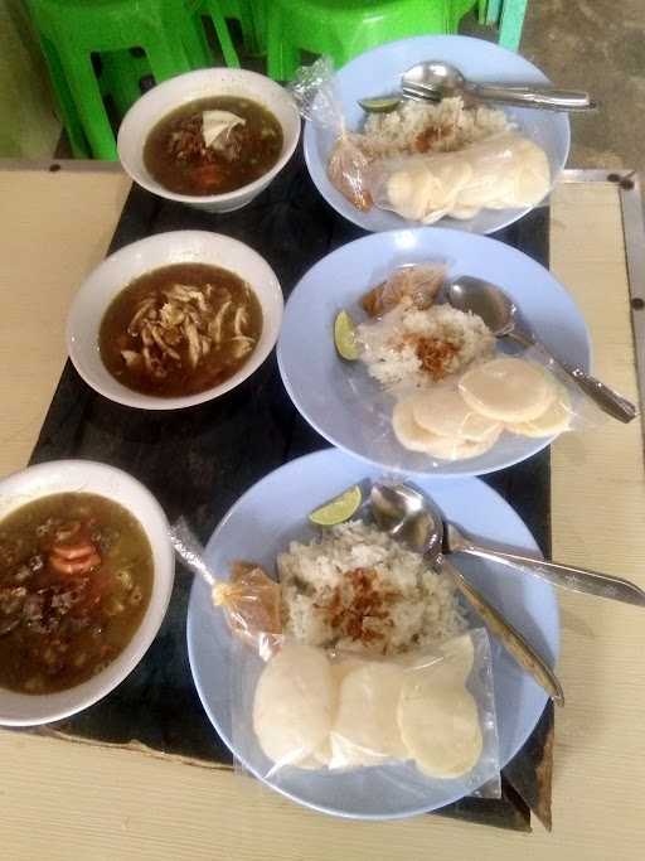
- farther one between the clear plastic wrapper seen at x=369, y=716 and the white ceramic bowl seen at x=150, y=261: the white ceramic bowl
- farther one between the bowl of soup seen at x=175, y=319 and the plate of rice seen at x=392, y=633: the bowl of soup
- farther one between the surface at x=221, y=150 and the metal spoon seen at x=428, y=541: the surface at x=221, y=150
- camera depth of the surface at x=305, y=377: 78 centimeters
